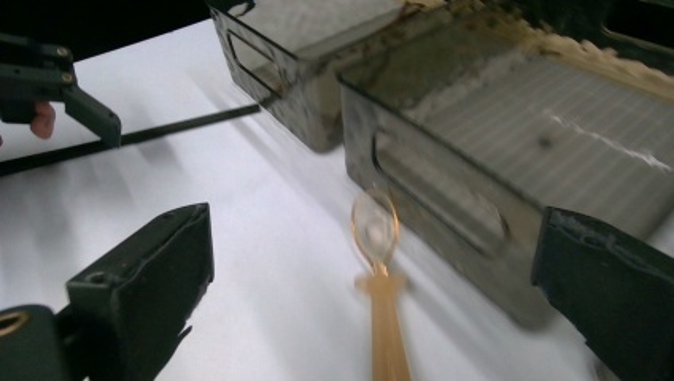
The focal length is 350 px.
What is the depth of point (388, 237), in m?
0.21
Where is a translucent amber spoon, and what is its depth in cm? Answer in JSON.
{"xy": [375, 227], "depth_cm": 21.2}
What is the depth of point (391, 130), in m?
0.17
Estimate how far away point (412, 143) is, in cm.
16.2
